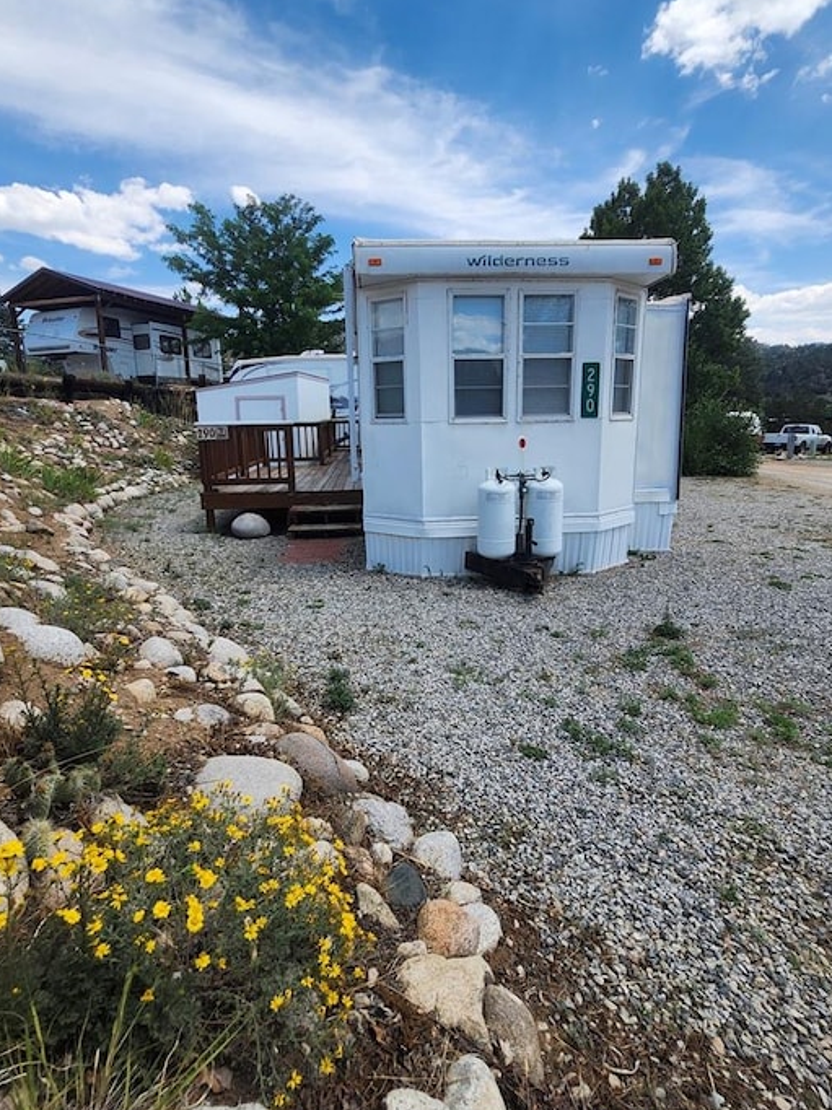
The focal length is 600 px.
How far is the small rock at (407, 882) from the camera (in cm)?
232.8
